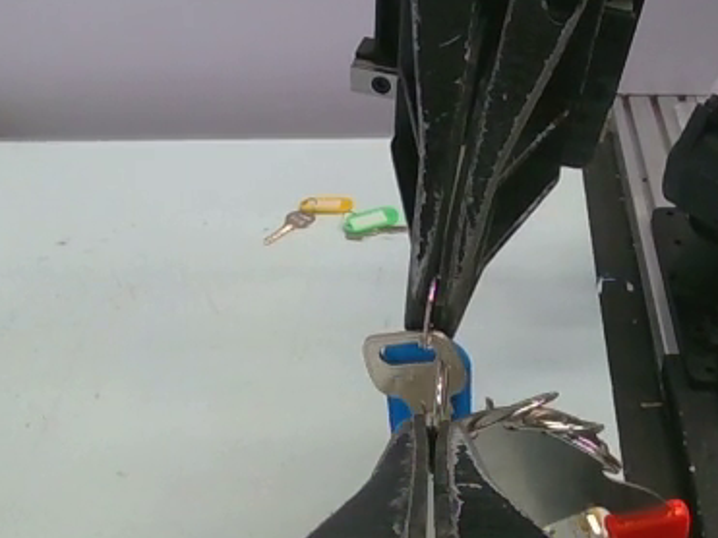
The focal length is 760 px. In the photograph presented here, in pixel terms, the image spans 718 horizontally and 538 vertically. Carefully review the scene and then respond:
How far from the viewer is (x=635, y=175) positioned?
0.689 meters

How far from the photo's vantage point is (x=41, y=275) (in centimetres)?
67.7

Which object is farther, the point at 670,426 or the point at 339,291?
the point at 339,291

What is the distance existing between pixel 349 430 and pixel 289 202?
0.283 m

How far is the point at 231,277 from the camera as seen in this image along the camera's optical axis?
2.123ft

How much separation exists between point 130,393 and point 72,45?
0.478m

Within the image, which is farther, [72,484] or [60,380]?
[60,380]

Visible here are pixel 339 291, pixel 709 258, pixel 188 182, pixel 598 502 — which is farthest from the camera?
pixel 188 182

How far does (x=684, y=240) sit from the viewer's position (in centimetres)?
56.7

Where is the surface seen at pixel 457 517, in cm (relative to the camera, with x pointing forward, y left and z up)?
(9.4, -1.3, -3.2)

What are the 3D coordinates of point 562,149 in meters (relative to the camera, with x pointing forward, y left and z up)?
(0.204, -0.055, 0.032)

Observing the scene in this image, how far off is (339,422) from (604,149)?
414 mm

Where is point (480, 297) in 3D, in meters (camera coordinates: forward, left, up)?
(0.596, -0.097, -0.023)

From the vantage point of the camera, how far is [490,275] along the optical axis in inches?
24.24

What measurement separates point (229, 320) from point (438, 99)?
448 millimetres

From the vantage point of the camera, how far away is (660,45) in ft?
2.554

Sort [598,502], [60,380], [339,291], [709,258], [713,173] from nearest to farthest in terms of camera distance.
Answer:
[598,502] → [713,173] → [709,258] → [60,380] → [339,291]

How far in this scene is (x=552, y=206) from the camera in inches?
26.78

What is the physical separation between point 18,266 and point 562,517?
0.624 meters

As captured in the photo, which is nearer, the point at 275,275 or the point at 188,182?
the point at 275,275

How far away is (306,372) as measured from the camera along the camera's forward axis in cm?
55.2

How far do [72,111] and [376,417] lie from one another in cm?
60.2

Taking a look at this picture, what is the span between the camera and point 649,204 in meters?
0.652
